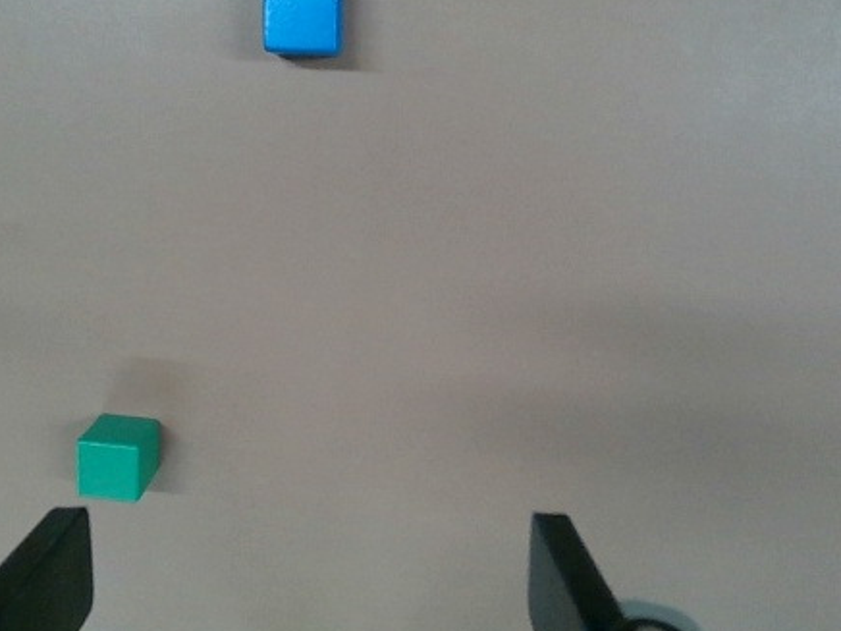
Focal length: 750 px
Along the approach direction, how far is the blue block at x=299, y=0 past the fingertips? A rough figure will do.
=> 35 centimeters
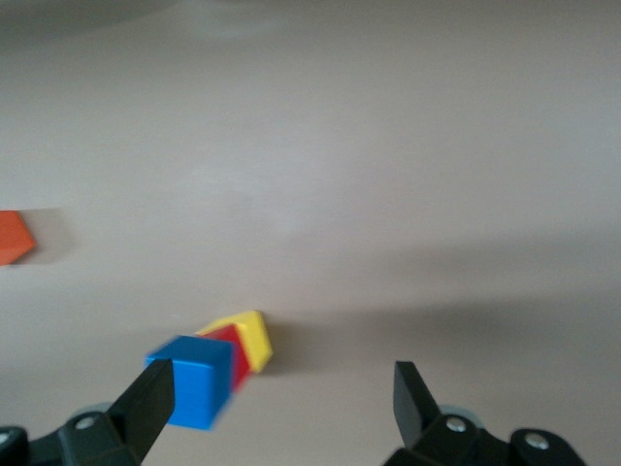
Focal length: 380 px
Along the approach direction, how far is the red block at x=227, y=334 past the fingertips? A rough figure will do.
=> 16 centimeters
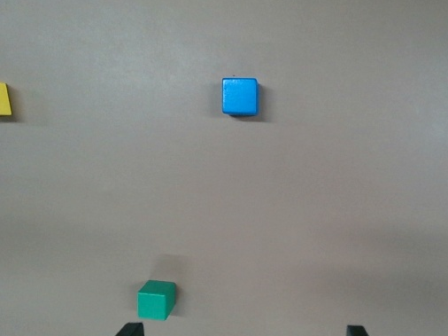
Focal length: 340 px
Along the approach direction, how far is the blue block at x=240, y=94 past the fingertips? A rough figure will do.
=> 36 centimeters
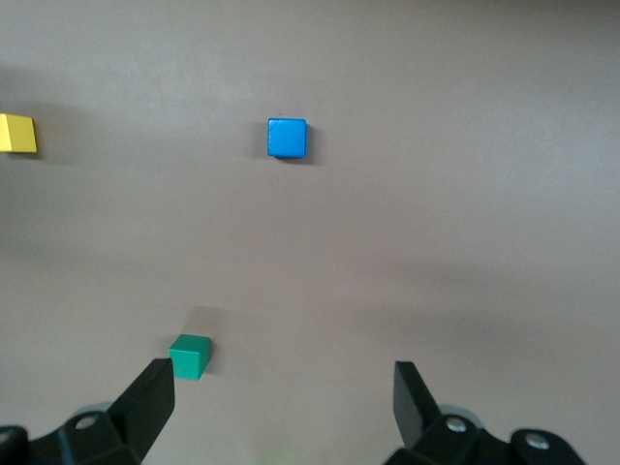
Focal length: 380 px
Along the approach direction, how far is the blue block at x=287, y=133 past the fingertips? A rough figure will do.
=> 35 centimeters
